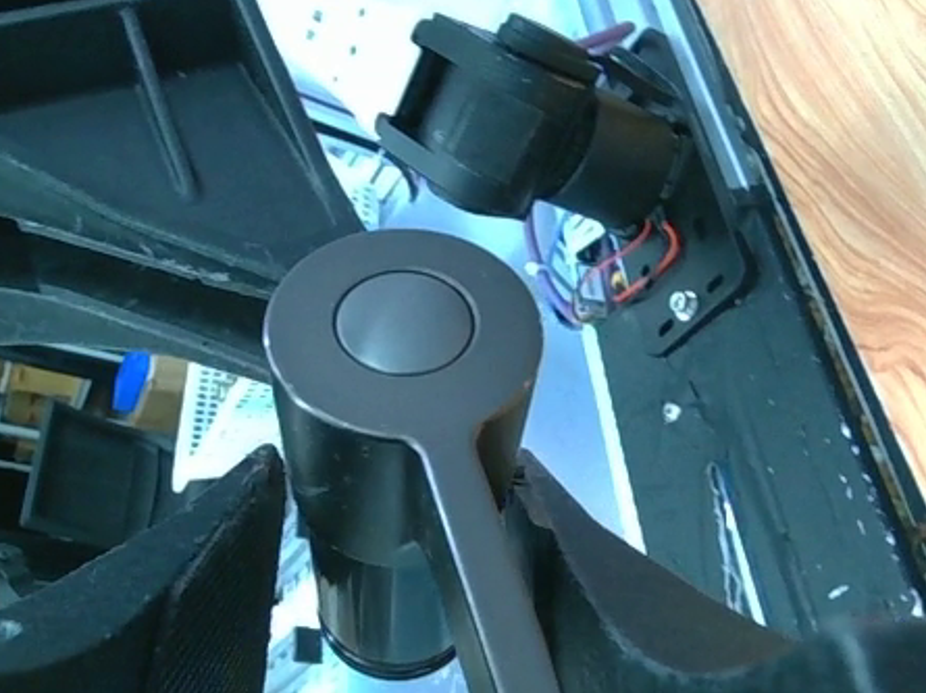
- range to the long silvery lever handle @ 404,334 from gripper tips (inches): 2.0
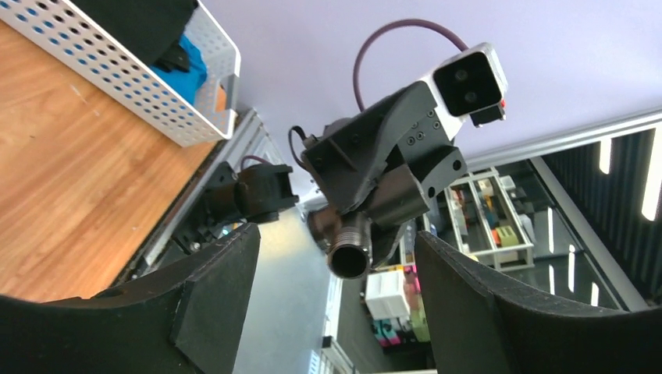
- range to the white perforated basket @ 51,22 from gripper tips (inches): 15.3
